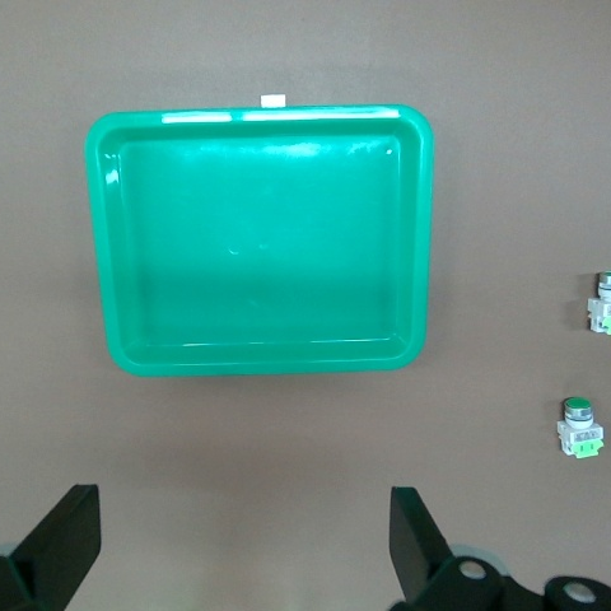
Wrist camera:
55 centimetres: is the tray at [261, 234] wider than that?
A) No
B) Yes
A
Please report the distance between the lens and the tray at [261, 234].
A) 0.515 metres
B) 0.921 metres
A
